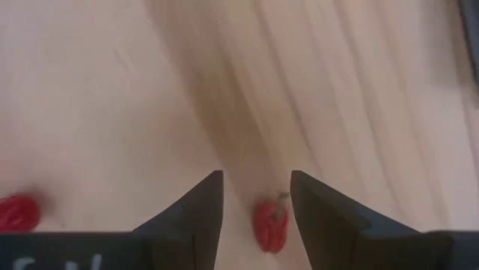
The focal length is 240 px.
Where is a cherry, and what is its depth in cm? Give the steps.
Pixel: (270, 224)
Edges: (269, 252), (270, 197)
Size in the image = √((270 - 269)² + (252 - 197)²) = 55 px
Actual size ≈ 3.3 cm
Depth = focal length × actual size / size in the image = 240 × 3.3 / 55 = 14.4 cm
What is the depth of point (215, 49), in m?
0.125
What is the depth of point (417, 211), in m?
0.158
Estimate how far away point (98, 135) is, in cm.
12.9
